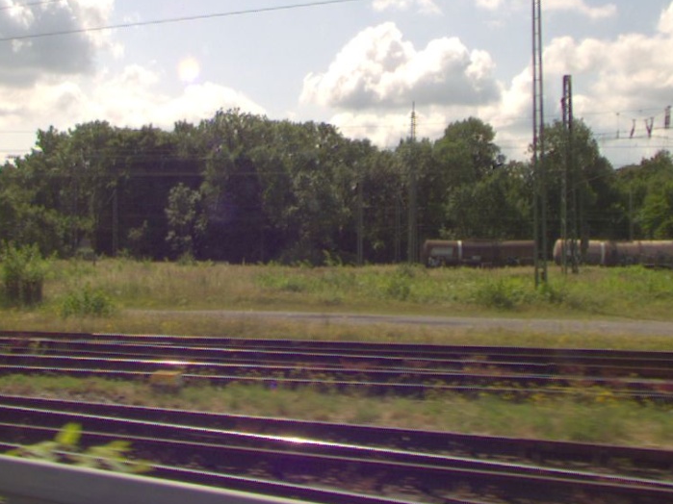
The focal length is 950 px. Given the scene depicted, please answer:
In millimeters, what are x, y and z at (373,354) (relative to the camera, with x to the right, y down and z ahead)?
(606, 1763, 17102)

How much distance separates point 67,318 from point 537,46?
61.4 feet

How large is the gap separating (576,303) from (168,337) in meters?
15.9

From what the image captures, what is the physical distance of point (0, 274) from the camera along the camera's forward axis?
2532 cm

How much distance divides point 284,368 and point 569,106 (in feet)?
160

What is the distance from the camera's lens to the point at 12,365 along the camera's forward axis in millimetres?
14915

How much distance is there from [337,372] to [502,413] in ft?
12.7

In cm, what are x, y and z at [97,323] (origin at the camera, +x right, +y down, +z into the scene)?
(-540, 156, 2083)

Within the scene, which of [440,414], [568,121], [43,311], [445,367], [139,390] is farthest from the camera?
[568,121]

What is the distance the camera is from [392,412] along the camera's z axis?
10735 mm

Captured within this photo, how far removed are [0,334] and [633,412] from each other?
13940 millimetres

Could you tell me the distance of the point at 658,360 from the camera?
17.8 meters

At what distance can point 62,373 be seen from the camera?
13234 millimetres

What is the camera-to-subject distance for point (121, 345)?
1747 centimetres

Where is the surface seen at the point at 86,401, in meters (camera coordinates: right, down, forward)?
(-2.72, 1.56, 10.01)

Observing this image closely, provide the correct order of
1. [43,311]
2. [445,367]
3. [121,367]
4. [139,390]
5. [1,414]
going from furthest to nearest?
[43,311] > [445,367] > [121,367] > [139,390] > [1,414]

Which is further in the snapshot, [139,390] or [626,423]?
[139,390]

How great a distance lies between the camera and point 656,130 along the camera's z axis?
42.4 meters

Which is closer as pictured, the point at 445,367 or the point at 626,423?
the point at 626,423

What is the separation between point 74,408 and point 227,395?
197cm

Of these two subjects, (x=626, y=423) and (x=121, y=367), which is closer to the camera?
(x=626, y=423)

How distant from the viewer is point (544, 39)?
3243 cm

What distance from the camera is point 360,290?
1313 inches
